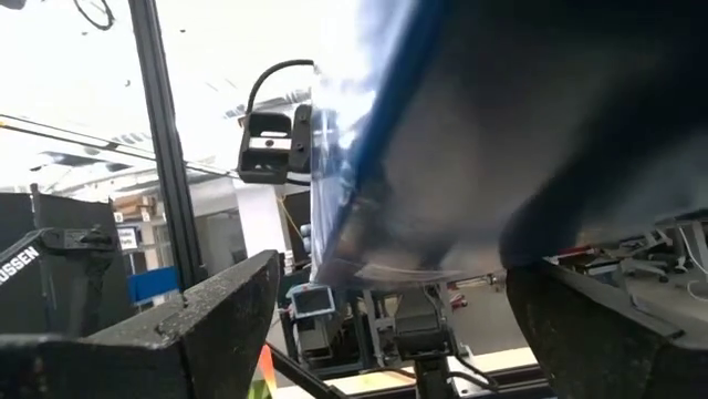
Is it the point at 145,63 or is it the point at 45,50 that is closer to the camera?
the point at 145,63

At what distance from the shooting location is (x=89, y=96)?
313.6 cm

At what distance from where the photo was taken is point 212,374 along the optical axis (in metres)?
0.068

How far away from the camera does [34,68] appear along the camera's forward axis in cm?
266.3

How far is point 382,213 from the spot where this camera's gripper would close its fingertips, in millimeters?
45

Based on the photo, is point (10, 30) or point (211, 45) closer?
point (10, 30)

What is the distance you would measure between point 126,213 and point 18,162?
3.498 ft

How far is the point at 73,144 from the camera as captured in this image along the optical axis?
134.70 inches

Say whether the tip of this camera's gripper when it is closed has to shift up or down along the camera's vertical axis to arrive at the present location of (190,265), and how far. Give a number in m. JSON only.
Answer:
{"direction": "down", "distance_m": 0.087}

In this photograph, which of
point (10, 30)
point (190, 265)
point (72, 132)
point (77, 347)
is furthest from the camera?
point (72, 132)

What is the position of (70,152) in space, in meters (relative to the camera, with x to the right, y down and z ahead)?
(-2.793, -0.490, 3.459)

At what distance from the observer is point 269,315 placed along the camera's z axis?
0.097 metres

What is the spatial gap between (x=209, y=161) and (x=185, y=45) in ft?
4.221

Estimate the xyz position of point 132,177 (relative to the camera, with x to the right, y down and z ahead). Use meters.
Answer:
(-2.342, -0.257, 3.719)

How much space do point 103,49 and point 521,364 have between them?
3324 millimetres

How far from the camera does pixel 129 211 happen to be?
11.967 feet

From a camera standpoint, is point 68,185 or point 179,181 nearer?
point 179,181

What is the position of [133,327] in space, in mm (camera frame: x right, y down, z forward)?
(-38, 21, 60)

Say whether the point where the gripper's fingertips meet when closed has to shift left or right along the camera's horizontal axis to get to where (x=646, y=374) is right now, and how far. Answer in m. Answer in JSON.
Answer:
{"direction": "right", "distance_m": 0.039}

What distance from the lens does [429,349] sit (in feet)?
1.753

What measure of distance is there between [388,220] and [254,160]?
0.778ft

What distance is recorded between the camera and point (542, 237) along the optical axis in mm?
75

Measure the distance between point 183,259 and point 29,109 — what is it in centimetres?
365.5

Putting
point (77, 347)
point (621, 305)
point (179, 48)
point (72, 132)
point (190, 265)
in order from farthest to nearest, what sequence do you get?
point (72, 132) > point (179, 48) > point (190, 265) > point (621, 305) > point (77, 347)

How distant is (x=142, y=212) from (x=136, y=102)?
1.096 m

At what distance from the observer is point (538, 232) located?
7.3cm

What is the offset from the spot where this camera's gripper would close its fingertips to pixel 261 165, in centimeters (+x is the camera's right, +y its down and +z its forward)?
(-8.6, -4.8, 18.1)
